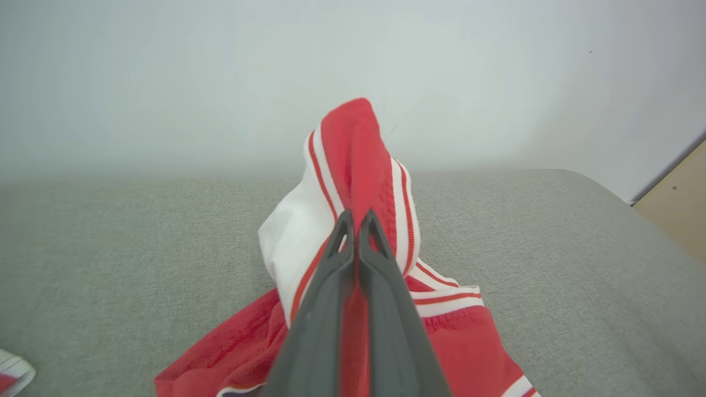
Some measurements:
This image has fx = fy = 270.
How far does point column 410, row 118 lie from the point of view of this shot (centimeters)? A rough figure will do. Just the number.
48

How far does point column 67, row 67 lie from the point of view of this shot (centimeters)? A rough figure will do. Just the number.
29

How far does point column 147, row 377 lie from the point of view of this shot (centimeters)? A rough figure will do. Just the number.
14

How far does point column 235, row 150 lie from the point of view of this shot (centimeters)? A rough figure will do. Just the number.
41

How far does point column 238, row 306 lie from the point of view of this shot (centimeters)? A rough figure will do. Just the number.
18

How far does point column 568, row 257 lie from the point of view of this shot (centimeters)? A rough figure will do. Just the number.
29

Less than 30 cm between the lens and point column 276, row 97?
Nope.

